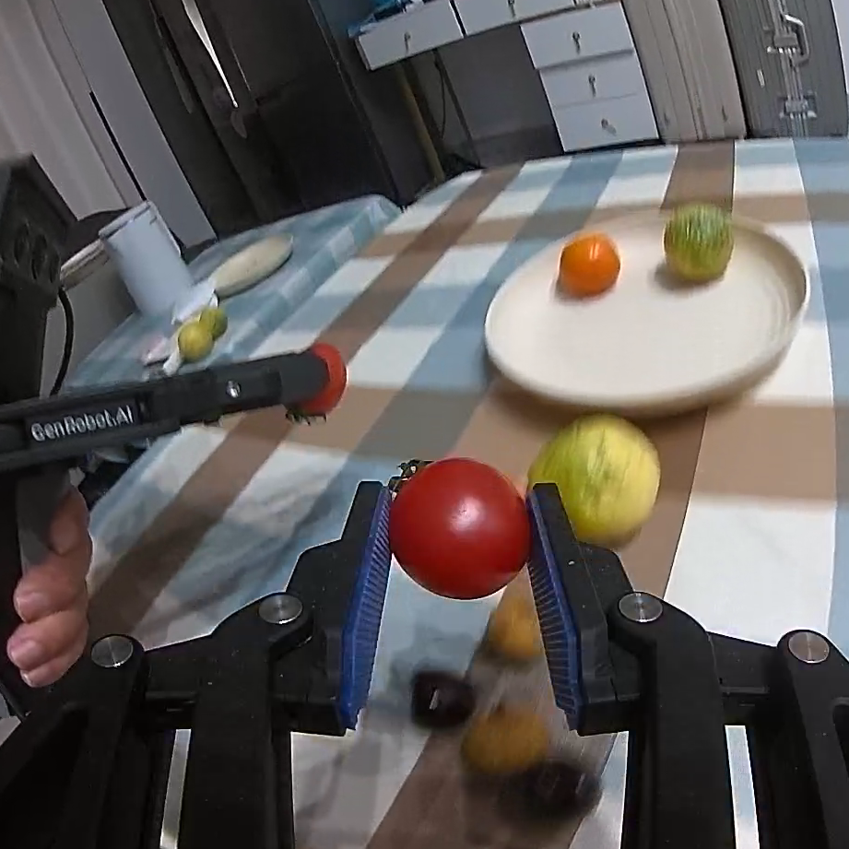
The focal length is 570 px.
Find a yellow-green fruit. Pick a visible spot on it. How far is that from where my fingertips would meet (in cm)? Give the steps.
Where the fingertips would meet: pixel (460, 521), depth ~ 12.9 cm
Yellow-green fruit: pixel (601, 465), depth ~ 20.4 cm
Ahead = object depth - fingertip depth = 20.4 - 12.9 = 7.5 cm
Right of the fingertips ~ 5.3 cm
Down from the fingertips ~ 0.1 cm
Total distance = sqrt(ahead**2 + right**2 + down**2) = sqrt(7.5**2 + 5.3**2 + 0.1**2) = 9.2 cm
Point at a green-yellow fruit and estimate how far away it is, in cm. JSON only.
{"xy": [196, 339], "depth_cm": 76.8}
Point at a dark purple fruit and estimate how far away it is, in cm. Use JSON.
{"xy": [442, 701], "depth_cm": 17.0}
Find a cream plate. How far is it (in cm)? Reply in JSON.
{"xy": [657, 344], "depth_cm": 30.9}
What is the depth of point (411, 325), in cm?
43.7
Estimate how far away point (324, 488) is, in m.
0.317
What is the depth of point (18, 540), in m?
0.152
